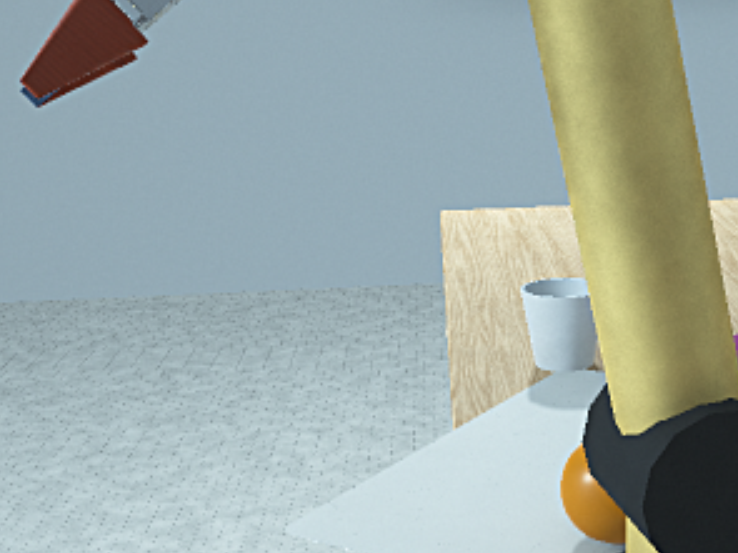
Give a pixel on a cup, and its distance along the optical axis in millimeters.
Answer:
(561, 324), 1359 millimeters

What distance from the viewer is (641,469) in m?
0.75

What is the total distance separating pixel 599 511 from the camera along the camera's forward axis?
0.94 m

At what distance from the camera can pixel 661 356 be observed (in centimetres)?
74.5

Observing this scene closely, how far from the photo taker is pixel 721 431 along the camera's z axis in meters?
0.74
